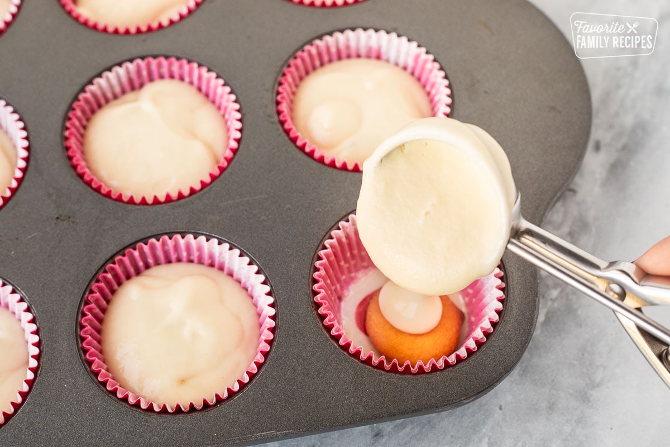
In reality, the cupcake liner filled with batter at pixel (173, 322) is 69 mm wide.
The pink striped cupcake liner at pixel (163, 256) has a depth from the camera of 346 mm.
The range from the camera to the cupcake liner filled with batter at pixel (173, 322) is 332 mm.
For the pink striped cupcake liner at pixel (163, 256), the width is 68 mm.
